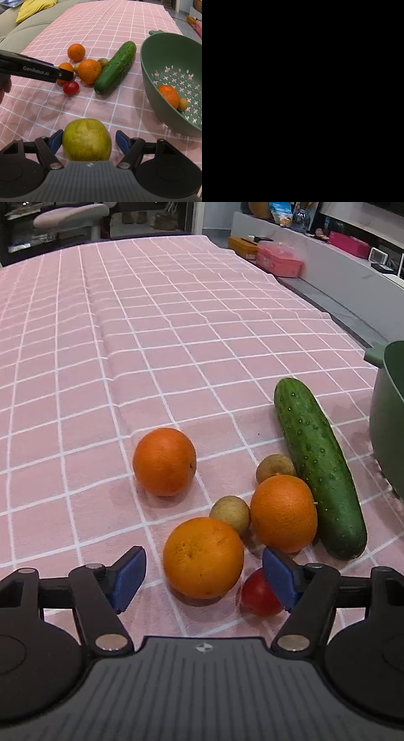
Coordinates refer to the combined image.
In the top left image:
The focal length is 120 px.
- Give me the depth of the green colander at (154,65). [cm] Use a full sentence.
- In this image, the depth of the green colander at (154,65) is roughly 20.5 cm.
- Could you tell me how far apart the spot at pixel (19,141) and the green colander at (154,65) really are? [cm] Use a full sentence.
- The distance of the spot at pixel (19,141) from the green colander at (154,65) is about 23.7 cm.
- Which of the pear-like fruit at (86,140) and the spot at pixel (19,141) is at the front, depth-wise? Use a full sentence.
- Of the pear-like fruit at (86,140) and the spot at pixel (19,141), nearest the camera position is the spot at pixel (19,141).
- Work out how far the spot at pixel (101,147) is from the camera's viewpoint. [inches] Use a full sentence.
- From where the picture was taken, the spot at pixel (101,147) is about 4.0 in away.
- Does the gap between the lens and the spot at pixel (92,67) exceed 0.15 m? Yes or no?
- yes
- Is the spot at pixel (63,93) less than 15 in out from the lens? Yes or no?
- yes
